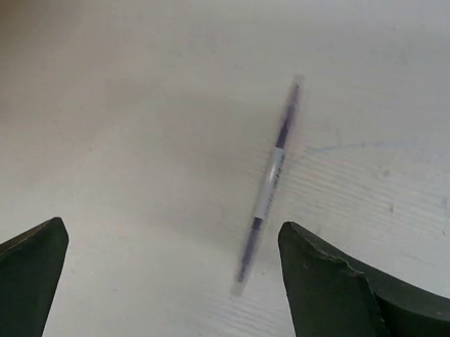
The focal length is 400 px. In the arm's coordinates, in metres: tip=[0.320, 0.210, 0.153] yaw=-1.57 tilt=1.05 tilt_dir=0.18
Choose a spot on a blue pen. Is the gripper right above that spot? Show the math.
Blue pen: at (271, 180)
Spot straight below the gripper: (237, 237)
Error right in the image ~ 0.024 m
Error up in the image ~ 0.038 m
Image right, in the arm's axes = (cos(yaw), sin(yaw)) = (cos(-1.57), sin(-1.57)) = (0.001, -1.000)
Image up, in the arm's axes = (-sin(yaw), cos(yaw)) = (1.000, 0.001)
Move = error right * image right + error up * image up = 0.024 * (0.001, -1.000) + 0.038 * (1.000, 0.001) = (0.038, -0.024) m
Goal = tip + move = (0.320, 0.210) + (0.038, -0.024) = (0.358, 0.186) m
Distance to move = sqrt(0.038**2 + (-0.024)**2) = 0.045 m
Lined up (within 0.02 m)? 0.045 >= 0.02, so no
